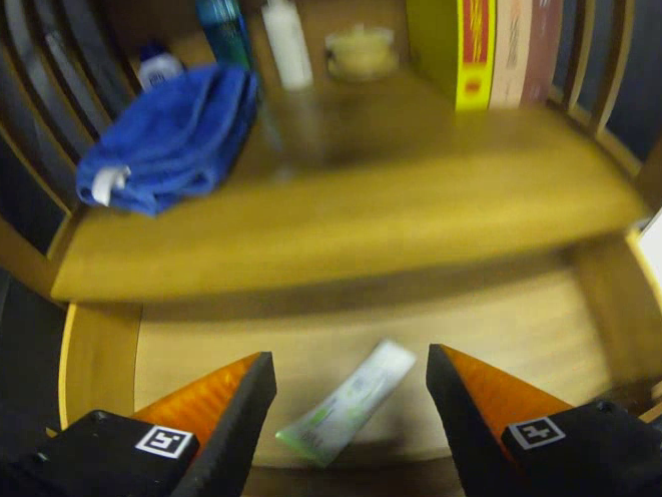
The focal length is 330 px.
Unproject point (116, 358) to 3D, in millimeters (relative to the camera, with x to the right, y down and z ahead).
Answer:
(-233, 140, 282)

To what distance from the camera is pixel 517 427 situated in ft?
0.217

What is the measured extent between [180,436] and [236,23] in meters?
0.445

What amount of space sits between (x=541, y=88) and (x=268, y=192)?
1.052 feet

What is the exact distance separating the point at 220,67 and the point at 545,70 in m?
0.346

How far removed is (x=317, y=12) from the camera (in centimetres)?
32.6

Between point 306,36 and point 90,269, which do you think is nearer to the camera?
point 90,269

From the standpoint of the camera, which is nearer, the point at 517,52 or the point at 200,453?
the point at 200,453

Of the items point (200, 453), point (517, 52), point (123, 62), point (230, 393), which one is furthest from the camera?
point (123, 62)

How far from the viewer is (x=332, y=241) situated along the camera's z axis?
0.749ft

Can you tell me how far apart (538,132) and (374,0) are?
0.962ft

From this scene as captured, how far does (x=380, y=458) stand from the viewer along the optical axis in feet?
0.754

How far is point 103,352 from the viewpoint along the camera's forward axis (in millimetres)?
266

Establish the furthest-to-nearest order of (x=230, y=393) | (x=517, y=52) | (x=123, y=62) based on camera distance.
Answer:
(x=123, y=62)
(x=517, y=52)
(x=230, y=393)

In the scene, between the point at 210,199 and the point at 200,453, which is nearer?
the point at 200,453

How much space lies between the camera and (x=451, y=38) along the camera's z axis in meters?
0.241

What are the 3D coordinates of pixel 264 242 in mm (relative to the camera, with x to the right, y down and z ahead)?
(-49, -4, 238)

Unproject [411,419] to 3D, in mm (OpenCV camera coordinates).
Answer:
(67, 174, 246)

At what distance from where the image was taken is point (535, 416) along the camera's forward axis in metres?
0.075

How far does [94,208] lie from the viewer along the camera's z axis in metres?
0.307

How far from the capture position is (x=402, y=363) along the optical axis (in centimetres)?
26.3

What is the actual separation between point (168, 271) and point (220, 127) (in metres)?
0.150

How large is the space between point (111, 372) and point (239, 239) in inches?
9.03
